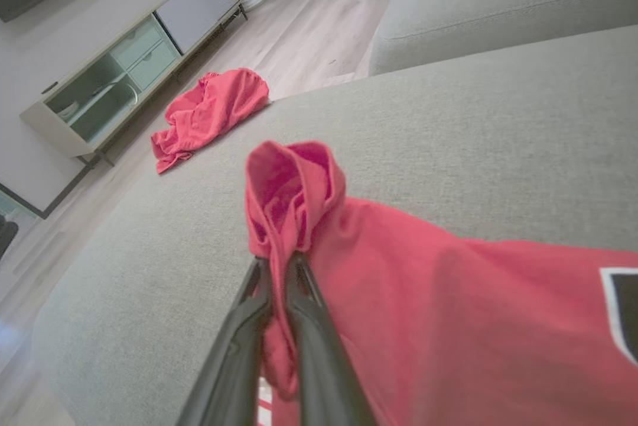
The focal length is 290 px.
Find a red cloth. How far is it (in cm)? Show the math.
Location: (227, 96)
Opposite edges: (152, 147), (257, 75)
Size in pixels = √((257 - 152)² + (147 - 75)²) = 127 px
Real size ≈ 20.2 cm
Distance from the camera = focal length × real size / size in pixels = 290 × 20.2 / 127 = 46.1 cm
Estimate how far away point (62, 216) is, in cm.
178.7
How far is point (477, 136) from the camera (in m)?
0.21
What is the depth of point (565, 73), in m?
0.21
